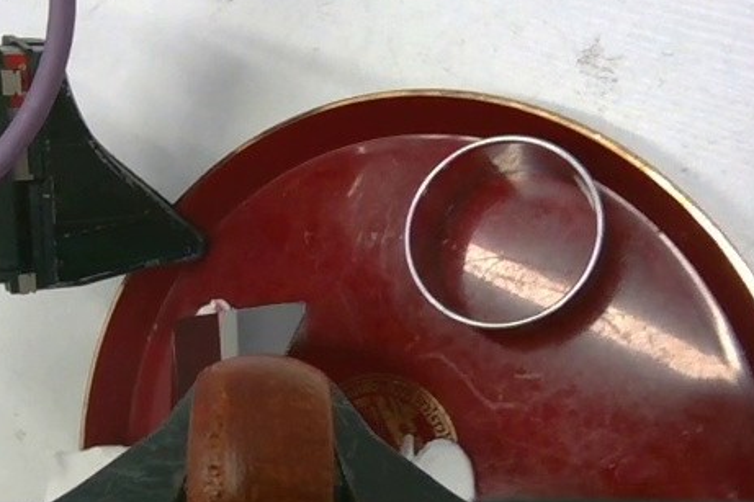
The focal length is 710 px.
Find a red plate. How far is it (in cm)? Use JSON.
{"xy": [630, 401], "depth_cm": 25.3}
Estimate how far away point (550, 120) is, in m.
0.26
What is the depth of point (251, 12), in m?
0.37
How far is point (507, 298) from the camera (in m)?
0.28
